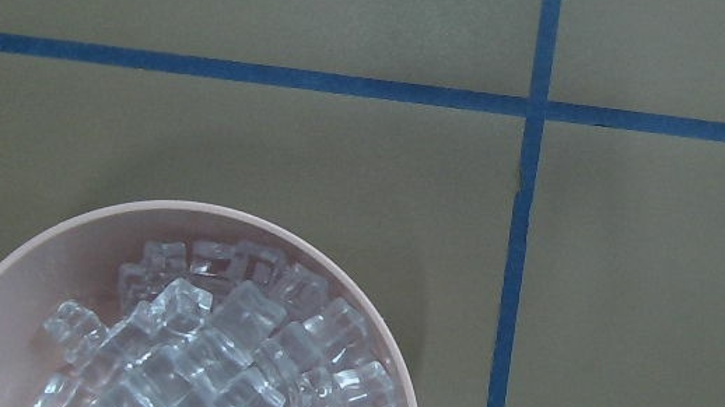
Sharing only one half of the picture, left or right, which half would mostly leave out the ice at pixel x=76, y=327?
right
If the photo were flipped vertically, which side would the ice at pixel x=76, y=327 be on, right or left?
left
